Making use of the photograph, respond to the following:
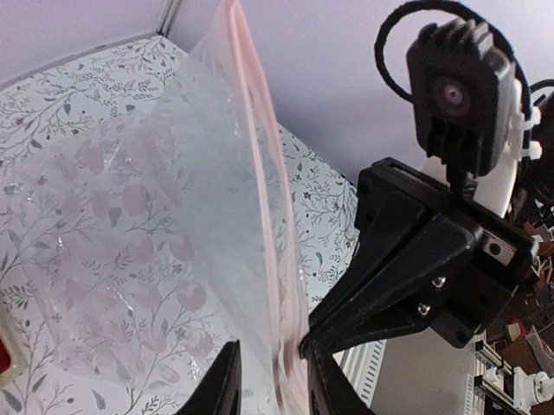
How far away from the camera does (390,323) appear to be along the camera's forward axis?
123 mm

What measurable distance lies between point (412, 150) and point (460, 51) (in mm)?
644

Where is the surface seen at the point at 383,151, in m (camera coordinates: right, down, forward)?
(0.265, -0.127, 0.678)

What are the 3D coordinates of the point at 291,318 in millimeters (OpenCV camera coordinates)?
(6, 42, 102)

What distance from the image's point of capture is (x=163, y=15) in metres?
0.663

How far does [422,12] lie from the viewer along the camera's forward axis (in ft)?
1.519

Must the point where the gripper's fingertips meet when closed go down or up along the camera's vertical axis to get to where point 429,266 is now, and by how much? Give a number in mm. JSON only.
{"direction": "up", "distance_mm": 27}

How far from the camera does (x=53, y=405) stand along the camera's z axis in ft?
0.662

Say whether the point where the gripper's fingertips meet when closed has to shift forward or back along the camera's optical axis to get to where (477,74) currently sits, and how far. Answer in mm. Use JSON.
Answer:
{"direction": "back", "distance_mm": 27}

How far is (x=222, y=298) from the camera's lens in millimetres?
385

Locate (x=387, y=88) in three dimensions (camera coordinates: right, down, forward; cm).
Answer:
(25.1, -25.6, 59.0)

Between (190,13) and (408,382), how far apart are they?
100.5 cm

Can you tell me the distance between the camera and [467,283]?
119 mm

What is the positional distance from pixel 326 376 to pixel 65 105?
1.805 ft

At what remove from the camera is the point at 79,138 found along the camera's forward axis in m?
0.393

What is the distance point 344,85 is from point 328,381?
0.662m

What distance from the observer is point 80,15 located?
42.8 centimetres

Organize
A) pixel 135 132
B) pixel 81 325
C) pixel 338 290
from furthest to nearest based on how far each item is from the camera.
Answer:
pixel 135 132 → pixel 81 325 → pixel 338 290

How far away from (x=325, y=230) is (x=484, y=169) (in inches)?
19.04

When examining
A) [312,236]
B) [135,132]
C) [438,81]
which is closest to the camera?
[438,81]

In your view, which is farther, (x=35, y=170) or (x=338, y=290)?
(x=35, y=170)

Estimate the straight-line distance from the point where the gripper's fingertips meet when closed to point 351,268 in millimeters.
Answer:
45

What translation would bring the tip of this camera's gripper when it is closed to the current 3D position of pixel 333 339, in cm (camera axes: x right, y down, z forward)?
(2.3, 0.1, 1.1)

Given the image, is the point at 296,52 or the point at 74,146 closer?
the point at 74,146

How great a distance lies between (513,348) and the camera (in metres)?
0.909

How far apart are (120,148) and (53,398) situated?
14.65 inches

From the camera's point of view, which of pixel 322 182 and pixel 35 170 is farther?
pixel 322 182
